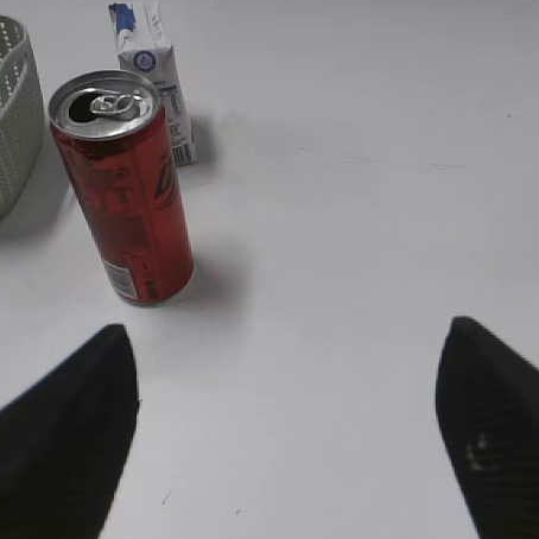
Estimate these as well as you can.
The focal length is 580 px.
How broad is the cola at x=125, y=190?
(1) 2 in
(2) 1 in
1
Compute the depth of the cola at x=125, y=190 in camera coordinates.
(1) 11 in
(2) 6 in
1
